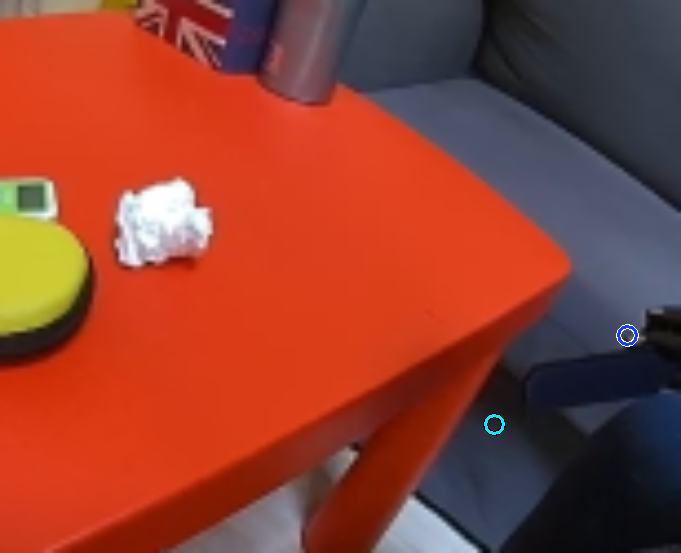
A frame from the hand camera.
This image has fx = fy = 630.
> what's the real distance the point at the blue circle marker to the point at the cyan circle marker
23.3 centimeters.
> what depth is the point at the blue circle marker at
57.2 centimeters.
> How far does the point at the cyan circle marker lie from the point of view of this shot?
74.2 centimeters.
